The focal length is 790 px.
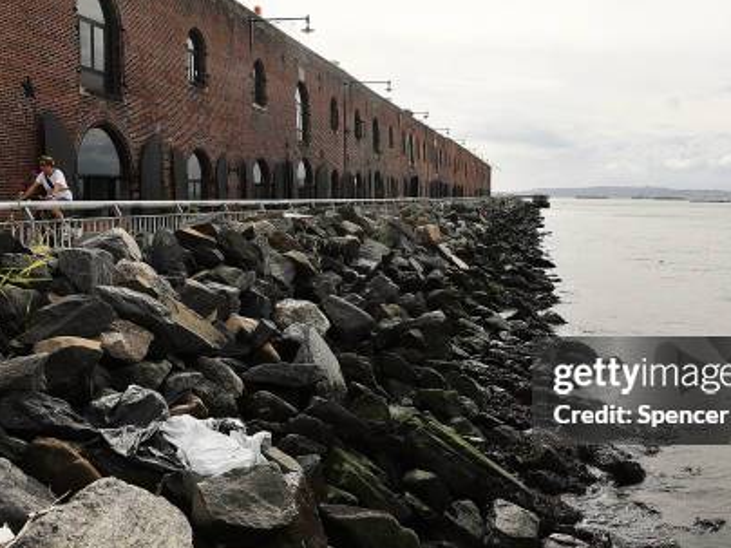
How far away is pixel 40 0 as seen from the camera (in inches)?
610

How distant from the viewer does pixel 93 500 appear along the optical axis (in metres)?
4.29

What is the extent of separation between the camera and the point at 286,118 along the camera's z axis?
2951cm

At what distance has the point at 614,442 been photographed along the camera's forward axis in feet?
36.4

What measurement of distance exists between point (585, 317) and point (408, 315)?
1214 cm

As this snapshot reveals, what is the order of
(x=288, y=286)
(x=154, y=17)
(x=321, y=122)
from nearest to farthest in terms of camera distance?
(x=288, y=286), (x=154, y=17), (x=321, y=122)

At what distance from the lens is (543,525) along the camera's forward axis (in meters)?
7.44

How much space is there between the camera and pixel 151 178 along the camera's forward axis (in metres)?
19.2

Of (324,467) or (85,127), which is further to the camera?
(85,127)

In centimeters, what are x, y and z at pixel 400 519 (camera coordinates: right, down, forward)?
(30, 204, 653)

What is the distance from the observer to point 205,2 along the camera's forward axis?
22.7 metres

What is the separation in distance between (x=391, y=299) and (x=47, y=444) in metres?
8.72

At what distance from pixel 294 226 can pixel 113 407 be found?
30.6 feet

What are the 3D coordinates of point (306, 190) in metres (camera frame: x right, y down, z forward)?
(-2.38, -3.42, 32.52)

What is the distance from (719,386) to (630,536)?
30.1 ft

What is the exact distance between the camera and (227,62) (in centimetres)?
2432

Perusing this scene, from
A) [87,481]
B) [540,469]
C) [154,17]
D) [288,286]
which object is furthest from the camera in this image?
[154,17]

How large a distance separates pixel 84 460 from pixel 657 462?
26.5 feet

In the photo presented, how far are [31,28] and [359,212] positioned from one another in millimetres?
8694

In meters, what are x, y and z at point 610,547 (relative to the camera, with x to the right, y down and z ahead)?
(2.24, 2.50, 7.03)

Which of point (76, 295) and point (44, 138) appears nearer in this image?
point (76, 295)

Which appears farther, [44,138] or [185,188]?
[185,188]

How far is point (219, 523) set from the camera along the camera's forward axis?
15.1ft
